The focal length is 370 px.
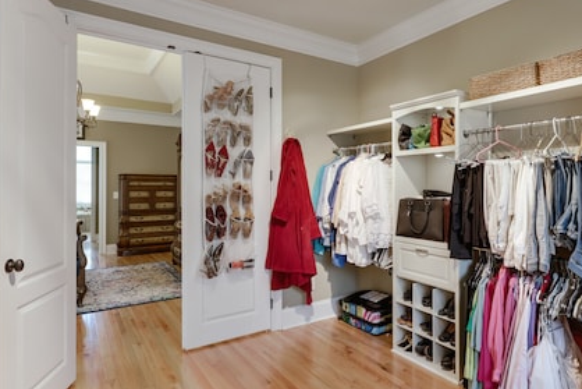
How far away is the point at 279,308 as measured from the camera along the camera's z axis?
342 centimetres

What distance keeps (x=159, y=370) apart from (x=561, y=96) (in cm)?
321

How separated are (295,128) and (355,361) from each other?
2.09 metres

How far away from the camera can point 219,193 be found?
3.18 meters

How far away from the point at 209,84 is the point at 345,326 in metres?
2.49

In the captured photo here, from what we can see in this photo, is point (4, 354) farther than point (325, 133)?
No

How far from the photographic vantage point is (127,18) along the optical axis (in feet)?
9.33

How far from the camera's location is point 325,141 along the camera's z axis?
3708mm

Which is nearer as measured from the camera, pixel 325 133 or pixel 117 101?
pixel 325 133

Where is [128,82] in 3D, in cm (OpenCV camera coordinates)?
(-279, -194, 676)

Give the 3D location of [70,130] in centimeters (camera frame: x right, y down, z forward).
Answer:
(-141, -41, 253)

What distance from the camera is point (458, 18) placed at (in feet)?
9.17

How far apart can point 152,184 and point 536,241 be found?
678 cm

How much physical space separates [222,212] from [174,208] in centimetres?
474

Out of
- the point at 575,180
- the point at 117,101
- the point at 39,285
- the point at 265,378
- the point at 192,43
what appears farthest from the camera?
the point at 117,101

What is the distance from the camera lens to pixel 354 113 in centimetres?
392

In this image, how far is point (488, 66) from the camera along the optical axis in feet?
8.51

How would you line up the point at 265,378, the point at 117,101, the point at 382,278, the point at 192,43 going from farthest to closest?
1. the point at 117,101
2. the point at 382,278
3. the point at 192,43
4. the point at 265,378

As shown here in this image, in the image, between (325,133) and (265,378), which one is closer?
(265,378)

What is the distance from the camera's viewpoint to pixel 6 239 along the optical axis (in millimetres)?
1881

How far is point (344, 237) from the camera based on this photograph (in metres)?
3.24

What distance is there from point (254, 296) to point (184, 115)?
1.65 m

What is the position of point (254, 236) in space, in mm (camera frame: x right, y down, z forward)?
(-313, 373, 3343)
